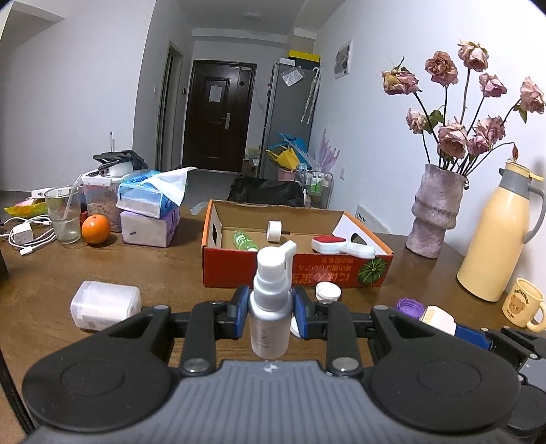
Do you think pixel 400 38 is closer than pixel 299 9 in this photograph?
Yes

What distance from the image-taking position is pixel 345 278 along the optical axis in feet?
1.39

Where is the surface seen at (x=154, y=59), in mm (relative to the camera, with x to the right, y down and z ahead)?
(-1393, -1999, 2313)

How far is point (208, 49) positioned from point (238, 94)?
1.10 m

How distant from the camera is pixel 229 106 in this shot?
4.29 m

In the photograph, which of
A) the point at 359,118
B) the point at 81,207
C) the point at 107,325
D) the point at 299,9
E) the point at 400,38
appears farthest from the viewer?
the point at 299,9

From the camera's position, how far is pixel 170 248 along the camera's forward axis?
0.48 m

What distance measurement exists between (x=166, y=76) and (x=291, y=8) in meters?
2.00

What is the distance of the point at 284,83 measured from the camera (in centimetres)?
269.5

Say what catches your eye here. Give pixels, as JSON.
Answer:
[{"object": "red cardboard box", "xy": [297, 270]}]

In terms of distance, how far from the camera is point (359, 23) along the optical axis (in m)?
1.55

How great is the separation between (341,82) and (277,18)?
2.06 metres

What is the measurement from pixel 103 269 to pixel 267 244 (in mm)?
338

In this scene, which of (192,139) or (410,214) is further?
(192,139)

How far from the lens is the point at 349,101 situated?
1.85 m

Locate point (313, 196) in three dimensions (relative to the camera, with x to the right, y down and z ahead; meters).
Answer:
(0.347, -0.269, 2.135)

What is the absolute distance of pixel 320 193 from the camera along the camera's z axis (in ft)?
6.63

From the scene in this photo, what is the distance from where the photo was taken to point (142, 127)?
2.53 meters
